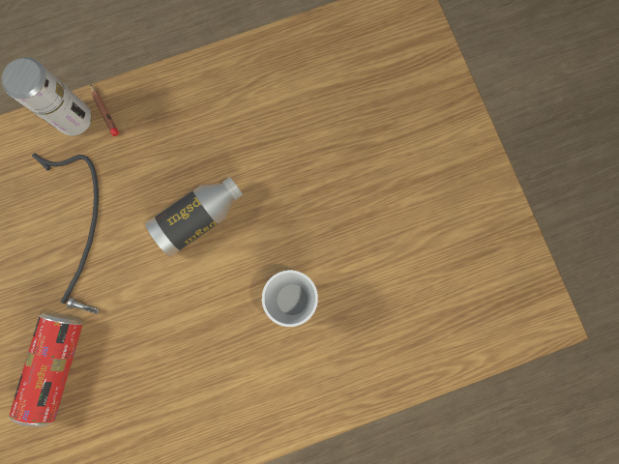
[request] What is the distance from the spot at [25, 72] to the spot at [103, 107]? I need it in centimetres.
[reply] ~13.1 cm
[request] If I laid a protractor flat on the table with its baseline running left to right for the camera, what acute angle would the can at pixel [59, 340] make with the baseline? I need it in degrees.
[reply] ~77°
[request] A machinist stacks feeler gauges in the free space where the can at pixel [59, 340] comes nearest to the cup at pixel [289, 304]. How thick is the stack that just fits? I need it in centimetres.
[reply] ~24.7 cm
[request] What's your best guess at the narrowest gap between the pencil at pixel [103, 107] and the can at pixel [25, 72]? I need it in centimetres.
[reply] ~1.1 cm
